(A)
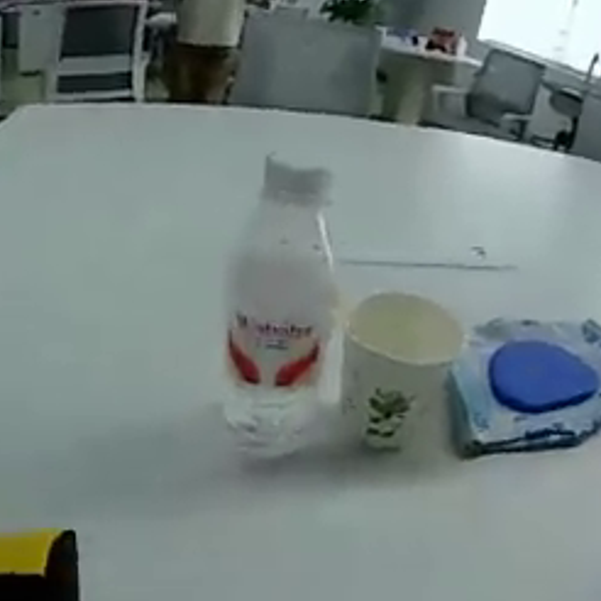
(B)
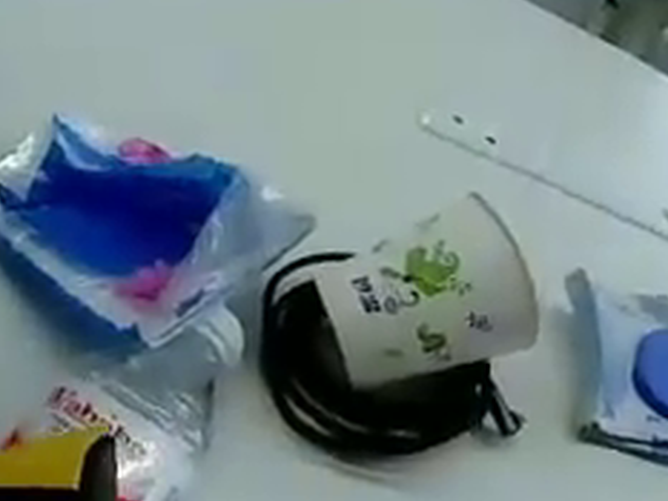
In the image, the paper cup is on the right.
